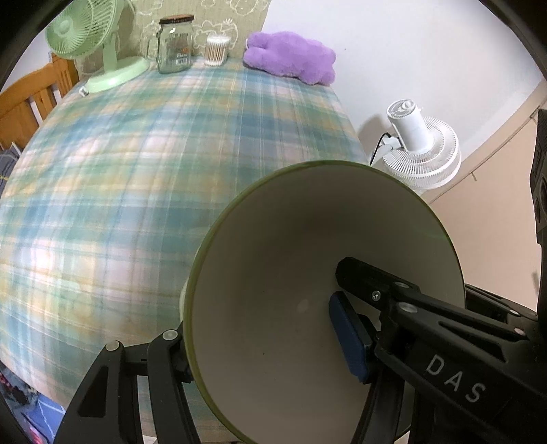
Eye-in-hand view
| estimated depth of the purple plush at (291, 58) | 348 mm. |
| depth at pixel (407, 307) | 55 mm. |
| depth order pixel (210, 134) vs pixel (245, 95) - farther | Pixel (245, 95). |
| farther from lens, pixel (332, 329) or pixel (123, 227) | Pixel (123, 227). |
| distance between pixel (213, 320) and the purple plush at (291, 58) | 525 mm. |
